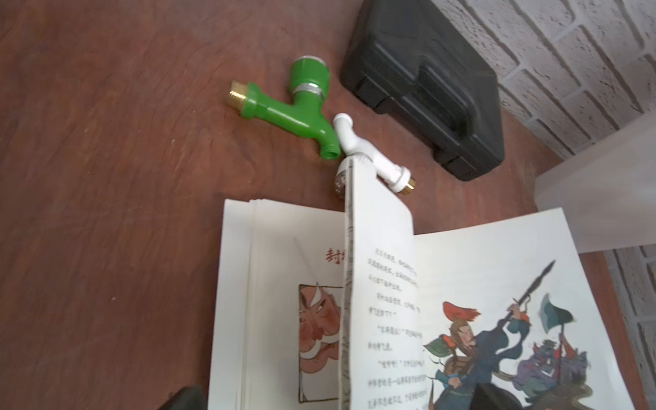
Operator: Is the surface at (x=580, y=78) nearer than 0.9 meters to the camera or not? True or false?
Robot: true
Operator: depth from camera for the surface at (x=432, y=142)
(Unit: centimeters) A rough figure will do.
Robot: Close to 39 centimeters.
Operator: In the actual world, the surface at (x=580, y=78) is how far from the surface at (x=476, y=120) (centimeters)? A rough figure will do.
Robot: Just about 37 centimeters.
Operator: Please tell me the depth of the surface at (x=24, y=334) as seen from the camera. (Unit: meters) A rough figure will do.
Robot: 0.15 meters from the camera.
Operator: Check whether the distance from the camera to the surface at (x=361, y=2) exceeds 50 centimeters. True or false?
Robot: false
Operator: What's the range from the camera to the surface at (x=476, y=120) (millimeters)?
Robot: Roughly 341 millimeters.
